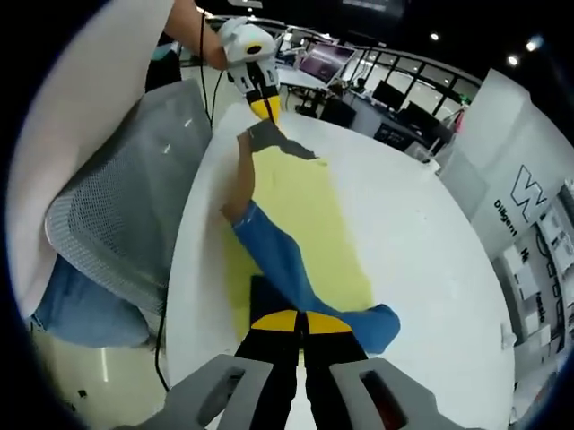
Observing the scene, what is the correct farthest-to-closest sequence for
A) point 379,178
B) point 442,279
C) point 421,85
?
point 421,85
point 379,178
point 442,279

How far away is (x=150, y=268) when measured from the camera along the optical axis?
0.170m

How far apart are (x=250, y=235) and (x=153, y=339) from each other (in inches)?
6.79

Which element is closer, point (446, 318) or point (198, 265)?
point (198, 265)

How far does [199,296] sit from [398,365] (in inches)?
11.81

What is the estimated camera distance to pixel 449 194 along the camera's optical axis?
814mm

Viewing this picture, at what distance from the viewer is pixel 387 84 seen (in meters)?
2.051

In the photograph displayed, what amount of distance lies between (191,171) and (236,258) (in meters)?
0.195

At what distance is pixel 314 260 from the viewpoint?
272mm

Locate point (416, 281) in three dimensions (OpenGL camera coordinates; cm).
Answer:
(23.8, -11.6, -31.6)

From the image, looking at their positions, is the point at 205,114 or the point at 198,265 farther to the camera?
the point at 205,114

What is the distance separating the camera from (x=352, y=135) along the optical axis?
2.350ft

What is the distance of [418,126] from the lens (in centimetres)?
220.0

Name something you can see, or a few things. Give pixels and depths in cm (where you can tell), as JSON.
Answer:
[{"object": "yellow-green template", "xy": [314, 228], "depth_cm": 30.3}, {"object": "white bench", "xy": [421, 260], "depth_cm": 36.4}, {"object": "grey mesh chair", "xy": [121, 233]}]

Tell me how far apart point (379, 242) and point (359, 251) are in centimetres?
6.6

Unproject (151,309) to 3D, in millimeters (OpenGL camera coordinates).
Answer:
(-162, -95, -148)

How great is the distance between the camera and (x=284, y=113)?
0.640m

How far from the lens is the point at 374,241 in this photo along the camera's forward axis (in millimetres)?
347
